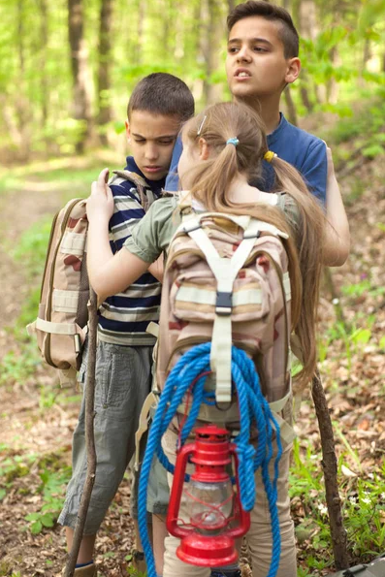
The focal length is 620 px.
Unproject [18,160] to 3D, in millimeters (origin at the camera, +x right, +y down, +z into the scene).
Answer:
(-8217, -6059, 29192)

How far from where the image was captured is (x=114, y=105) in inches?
946

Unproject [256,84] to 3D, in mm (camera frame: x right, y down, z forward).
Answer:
(260, -827, 2505)

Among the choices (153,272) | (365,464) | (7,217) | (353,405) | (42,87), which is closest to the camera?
(153,272)

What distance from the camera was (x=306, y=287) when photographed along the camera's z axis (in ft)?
7.49

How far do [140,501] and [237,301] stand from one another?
715 millimetres

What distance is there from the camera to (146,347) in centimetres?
274

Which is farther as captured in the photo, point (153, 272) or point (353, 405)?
point (353, 405)

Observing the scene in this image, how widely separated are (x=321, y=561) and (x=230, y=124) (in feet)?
7.00

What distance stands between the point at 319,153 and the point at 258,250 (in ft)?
2.60

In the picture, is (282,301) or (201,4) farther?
(201,4)

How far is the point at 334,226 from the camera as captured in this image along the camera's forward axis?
2.38 metres

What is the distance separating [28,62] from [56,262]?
32.9 m

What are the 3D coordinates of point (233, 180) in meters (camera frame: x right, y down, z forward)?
(0.14, -0.36, 2.06)

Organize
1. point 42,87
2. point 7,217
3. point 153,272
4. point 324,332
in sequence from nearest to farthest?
point 153,272 < point 324,332 < point 7,217 < point 42,87

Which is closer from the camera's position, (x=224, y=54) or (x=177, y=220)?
(x=177, y=220)

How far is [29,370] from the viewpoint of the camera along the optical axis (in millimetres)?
6367

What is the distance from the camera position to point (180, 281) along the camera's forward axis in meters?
1.89

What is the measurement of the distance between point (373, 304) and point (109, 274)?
4.23 m

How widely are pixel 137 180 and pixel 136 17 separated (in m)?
31.6

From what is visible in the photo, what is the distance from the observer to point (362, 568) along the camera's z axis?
235cm

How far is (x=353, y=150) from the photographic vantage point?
31.3 feet

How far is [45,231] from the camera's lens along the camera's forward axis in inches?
450
